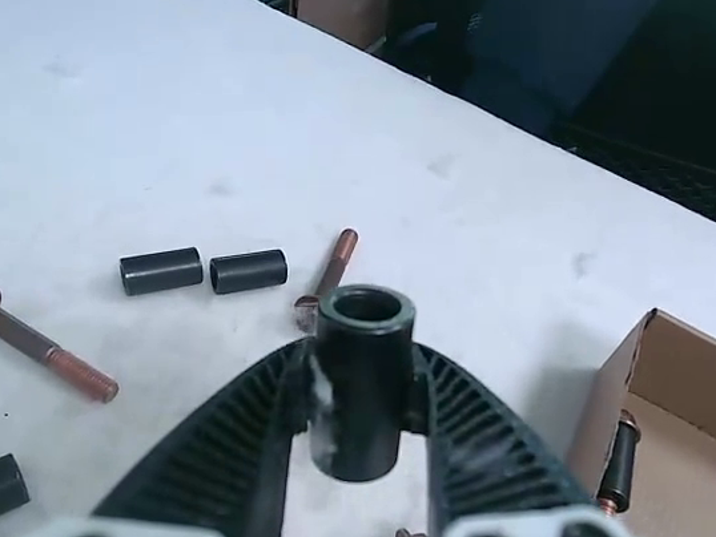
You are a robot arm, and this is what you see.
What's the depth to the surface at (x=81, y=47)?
around 41.5cm
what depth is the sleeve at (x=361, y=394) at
around 11.6cm
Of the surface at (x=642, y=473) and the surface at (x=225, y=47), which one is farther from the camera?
the surface at (x=225, y=47)
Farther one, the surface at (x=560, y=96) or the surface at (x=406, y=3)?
the surface at (x=406, y=3)
